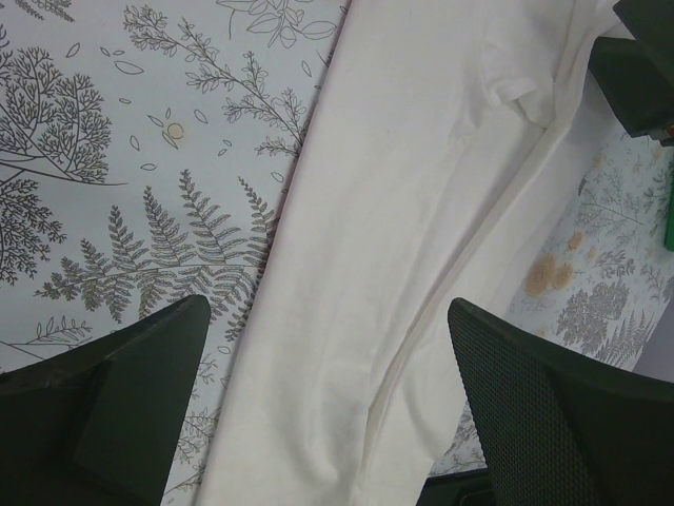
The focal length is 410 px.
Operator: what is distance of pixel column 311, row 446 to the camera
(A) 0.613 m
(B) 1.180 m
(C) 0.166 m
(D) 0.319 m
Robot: D
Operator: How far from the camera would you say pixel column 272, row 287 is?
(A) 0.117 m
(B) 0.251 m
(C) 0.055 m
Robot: B
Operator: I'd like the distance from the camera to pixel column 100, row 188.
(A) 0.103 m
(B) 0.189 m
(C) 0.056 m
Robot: B
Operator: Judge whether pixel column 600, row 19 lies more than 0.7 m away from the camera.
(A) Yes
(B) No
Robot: B
